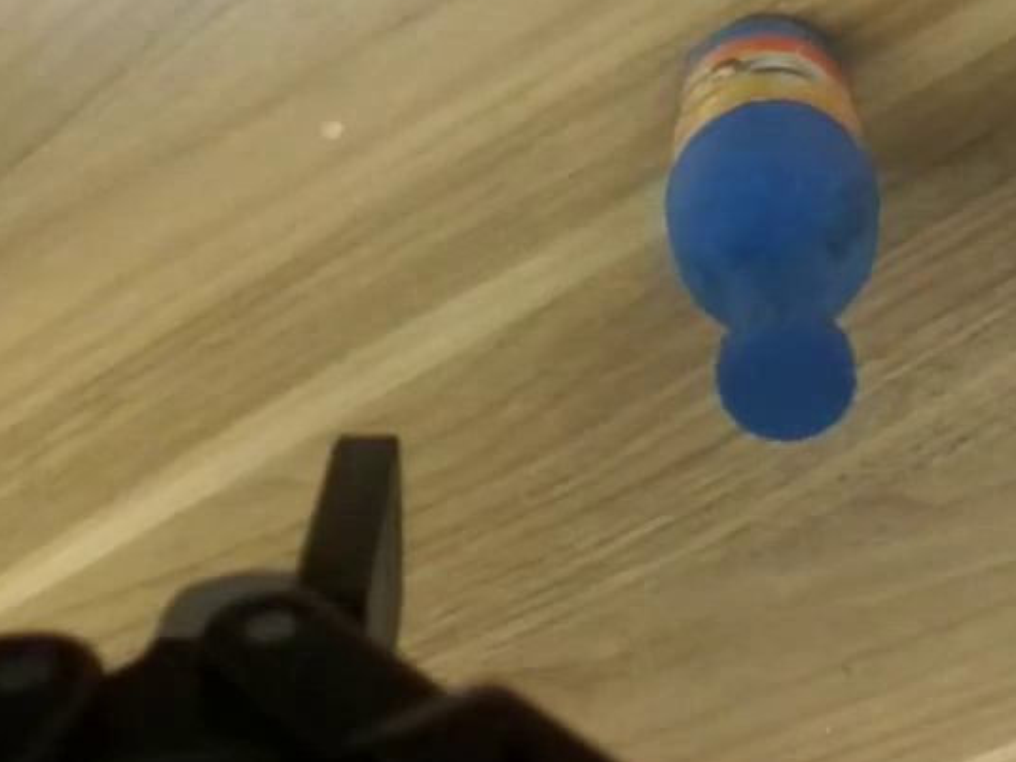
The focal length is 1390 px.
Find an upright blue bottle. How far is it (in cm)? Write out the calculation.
Location: (772, 203)
Opposite edges: (666, 228), (880, 228)
Apparent size = 880 − 666 = 214 px
Physical size ≈ 3.1 cm
Distance from the camera = focal length × physical size / apparent size = 1390 × 3.1 / 214 = 20.1 cm
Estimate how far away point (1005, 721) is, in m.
0.326
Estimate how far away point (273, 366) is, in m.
0.311
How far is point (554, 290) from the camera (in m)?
0.292
